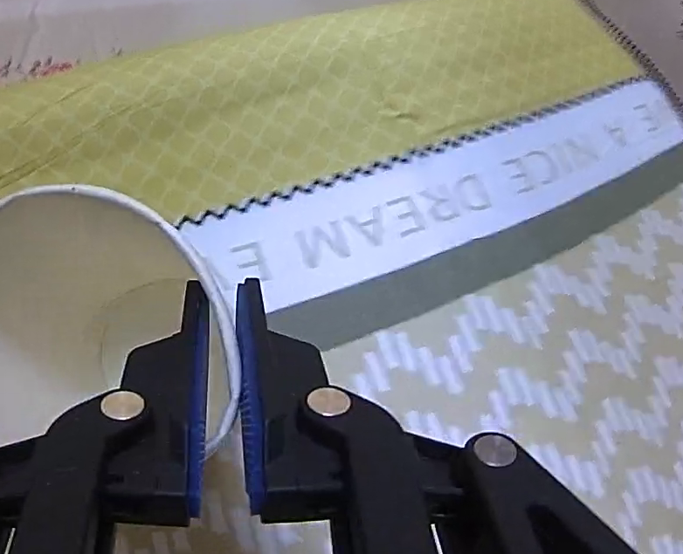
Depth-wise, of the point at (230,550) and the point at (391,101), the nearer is the point at (230,550).
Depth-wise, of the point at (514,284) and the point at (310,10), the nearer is the point at (514,284).
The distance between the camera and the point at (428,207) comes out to twenty-three centimetres.
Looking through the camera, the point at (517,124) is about twenty-six centimetres away.
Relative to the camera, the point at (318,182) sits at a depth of twenty-three centimetres.
